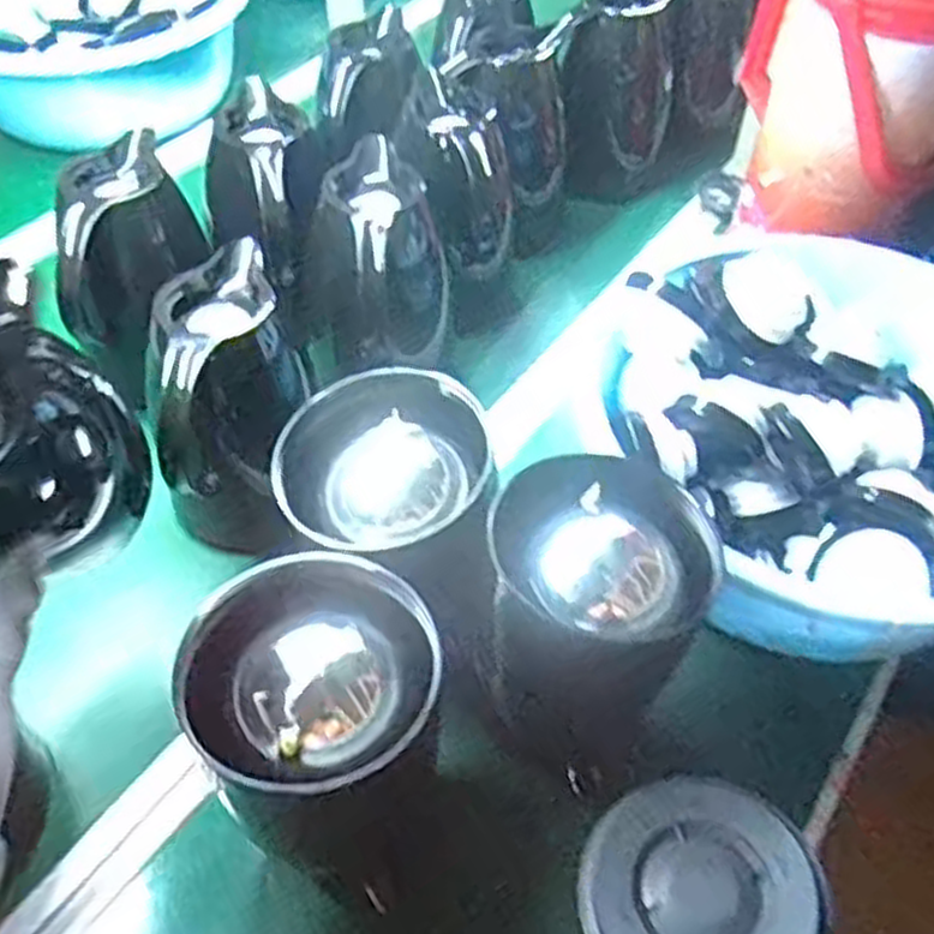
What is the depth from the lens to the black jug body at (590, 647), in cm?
59.1
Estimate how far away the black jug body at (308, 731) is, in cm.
53.6
